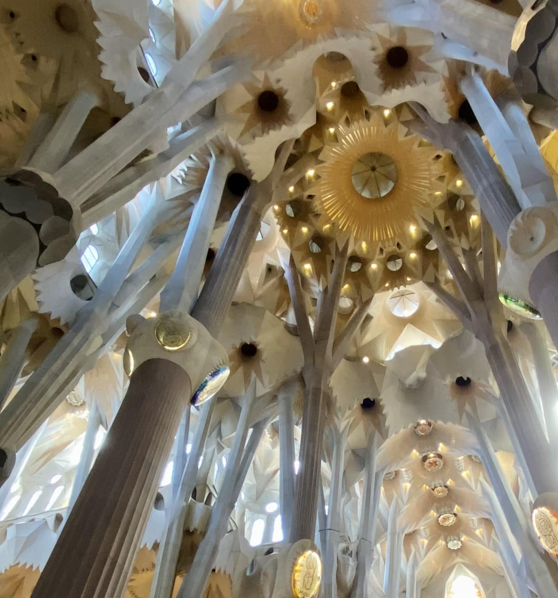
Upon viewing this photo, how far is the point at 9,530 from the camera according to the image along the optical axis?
1615cm

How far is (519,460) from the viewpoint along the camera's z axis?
38.8ft

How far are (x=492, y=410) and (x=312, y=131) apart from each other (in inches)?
288

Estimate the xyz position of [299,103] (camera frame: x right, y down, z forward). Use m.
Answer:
(0.35, -3.08, 11.46)

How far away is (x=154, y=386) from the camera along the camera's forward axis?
7.34 meters

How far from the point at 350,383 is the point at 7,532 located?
26.8ft

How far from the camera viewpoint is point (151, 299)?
521 inches

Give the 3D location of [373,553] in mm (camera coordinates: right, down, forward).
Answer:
(2014, 5371, 15174)

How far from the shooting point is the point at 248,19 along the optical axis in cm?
1044

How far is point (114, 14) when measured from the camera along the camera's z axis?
868cm

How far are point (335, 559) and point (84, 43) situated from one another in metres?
9.55

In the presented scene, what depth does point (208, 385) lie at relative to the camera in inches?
361

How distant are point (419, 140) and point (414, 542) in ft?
40.9

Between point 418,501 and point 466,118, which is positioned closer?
point 466,118

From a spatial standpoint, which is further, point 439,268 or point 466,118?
point 439,268

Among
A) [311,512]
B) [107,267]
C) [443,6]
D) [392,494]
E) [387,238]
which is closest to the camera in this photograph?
[443,6]

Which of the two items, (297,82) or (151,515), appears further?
(151,515)

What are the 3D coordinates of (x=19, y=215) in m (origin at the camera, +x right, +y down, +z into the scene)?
(-2.09, -0.68, 6.13)

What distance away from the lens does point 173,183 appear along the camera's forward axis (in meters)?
13.1

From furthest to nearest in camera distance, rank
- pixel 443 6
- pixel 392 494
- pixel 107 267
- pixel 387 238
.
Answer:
pixel 392 494 > pixel 387 238 > pixel 107 267 > pixel 443 6

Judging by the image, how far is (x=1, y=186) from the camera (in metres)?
6.23

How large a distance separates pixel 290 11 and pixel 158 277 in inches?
186

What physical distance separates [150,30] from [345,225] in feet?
24.9
